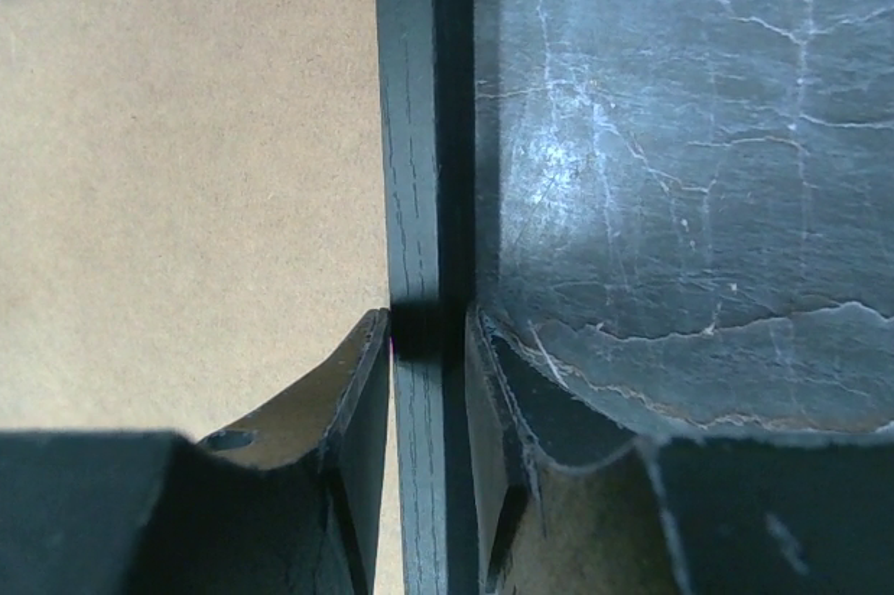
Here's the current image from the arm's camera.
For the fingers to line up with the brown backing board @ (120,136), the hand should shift 11 centimetres left.
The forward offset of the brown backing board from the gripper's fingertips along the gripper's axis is 9 centimetres.
